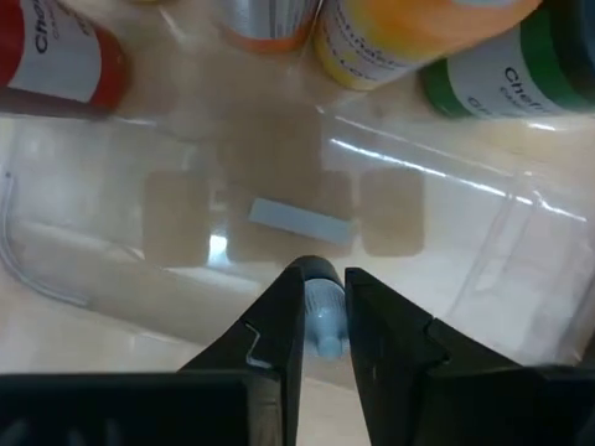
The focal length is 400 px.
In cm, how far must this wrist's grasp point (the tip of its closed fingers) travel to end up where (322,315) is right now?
0.8

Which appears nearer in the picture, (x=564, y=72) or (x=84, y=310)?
(x=564, y=72)

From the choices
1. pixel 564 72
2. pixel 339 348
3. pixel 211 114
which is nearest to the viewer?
pixel 564 72

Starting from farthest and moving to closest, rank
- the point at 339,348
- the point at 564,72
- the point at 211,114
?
the point at 211,114
the point at 339,348
the point at 564,72

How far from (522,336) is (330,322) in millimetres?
109

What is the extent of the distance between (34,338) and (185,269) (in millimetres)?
67

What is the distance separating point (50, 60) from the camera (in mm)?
89

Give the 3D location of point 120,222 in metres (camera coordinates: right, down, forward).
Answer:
(-0.066, 0.000, 0.149)

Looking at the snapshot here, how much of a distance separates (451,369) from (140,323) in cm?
13.1

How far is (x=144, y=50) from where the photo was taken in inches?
5.43

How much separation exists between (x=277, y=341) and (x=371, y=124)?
10.3cm

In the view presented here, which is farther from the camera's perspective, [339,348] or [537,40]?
[339,348]

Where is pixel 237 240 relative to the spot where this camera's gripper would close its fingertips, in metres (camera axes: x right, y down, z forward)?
(-0.032, -0.011, 0.044)

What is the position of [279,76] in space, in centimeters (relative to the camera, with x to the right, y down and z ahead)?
(-0.6, -5.2, 14.2)

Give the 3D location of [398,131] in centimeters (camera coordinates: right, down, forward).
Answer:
(3.7, -3.4, 14.9)

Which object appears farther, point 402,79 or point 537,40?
point 402,79

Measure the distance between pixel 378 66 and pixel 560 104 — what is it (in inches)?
1.59

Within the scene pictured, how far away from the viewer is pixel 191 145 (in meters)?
0.145

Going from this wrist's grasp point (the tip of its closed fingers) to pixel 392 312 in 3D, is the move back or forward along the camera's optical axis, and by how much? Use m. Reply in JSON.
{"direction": "back", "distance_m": 0.030}

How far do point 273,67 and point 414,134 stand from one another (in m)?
0.057

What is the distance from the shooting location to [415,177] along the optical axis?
6.00 inches

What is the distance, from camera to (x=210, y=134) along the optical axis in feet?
0.475

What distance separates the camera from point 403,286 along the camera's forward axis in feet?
0.527

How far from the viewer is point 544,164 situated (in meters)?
0.154

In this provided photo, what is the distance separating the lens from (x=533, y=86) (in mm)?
87

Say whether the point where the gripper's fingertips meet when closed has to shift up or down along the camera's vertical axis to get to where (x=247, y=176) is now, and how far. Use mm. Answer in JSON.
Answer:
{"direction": "up", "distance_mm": 35}

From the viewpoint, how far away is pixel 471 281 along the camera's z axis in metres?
0.162
